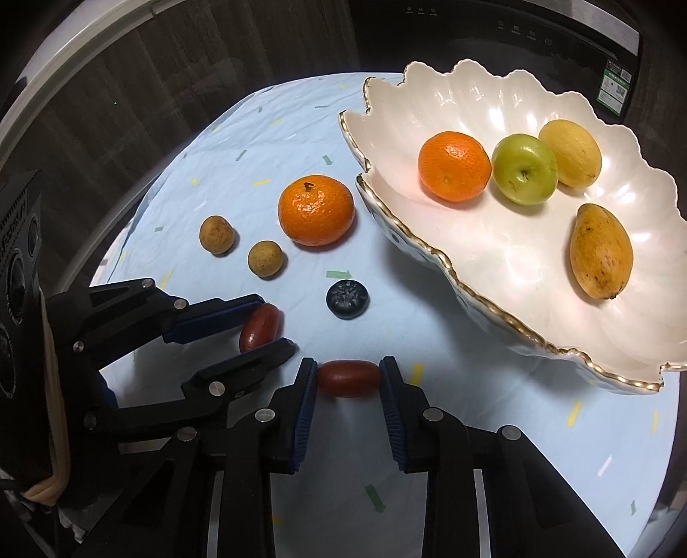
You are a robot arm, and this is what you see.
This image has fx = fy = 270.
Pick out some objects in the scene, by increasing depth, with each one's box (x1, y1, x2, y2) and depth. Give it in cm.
green apple: [492, 133, 558, 205], 11.8 cm
orange tangerine: [418, 131, 492, 202], 12.9 cm
blueberry: [326, 280, 369, 319], 13.5 cm
orange tangerine: [278, 175, 355, 246], 14.0 cm
small brown longan: [248, 240, 284, 278], 14.8 cm
small brown longan: [199, 215, 235, 255], 16.1 cm

